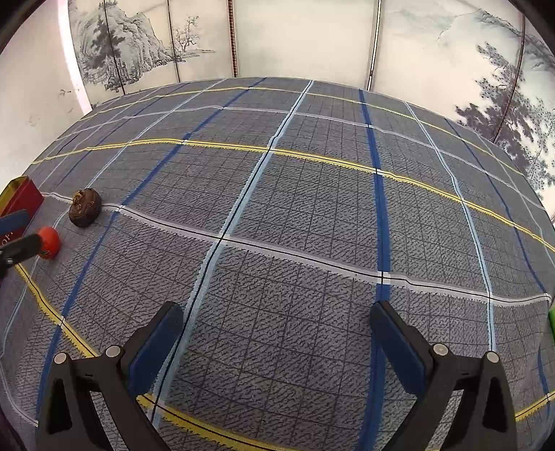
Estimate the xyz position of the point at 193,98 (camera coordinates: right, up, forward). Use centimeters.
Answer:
(-15.5, 23.8, 34.3)

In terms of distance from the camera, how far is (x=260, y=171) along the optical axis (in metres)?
0.186

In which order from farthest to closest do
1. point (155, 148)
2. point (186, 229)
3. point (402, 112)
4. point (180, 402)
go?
point (402, 112)
point (155, 148)
point (186, 229)
point (180, 402)

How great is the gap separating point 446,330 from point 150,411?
177 millimetres

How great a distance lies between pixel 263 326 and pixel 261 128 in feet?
0.696

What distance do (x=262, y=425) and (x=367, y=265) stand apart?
108mm

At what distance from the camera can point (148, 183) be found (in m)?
0.182

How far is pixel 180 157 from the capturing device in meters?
0.207

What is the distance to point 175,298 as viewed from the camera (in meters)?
0.114

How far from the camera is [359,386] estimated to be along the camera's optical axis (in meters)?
0.083

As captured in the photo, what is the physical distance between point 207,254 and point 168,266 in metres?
0.027

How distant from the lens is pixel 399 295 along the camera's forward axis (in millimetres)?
113

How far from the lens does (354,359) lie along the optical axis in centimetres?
9.2

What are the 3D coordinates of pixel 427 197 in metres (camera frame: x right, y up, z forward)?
(0.139, 0.028, 0.170)

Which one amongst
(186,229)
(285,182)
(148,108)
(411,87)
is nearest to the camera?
(186,229)

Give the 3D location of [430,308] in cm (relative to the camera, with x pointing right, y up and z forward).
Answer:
(9.5, -4.9, 10.6)

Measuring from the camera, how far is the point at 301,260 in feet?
0.427

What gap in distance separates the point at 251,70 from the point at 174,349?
87.7 centimetres

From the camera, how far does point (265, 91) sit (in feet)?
1.131

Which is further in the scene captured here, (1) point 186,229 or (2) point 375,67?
(2) point 375,67

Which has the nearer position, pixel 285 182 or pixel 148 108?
pixel 285 182

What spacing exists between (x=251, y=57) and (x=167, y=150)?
26.76 inches

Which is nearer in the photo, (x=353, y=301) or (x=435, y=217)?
(x=353, y=301)
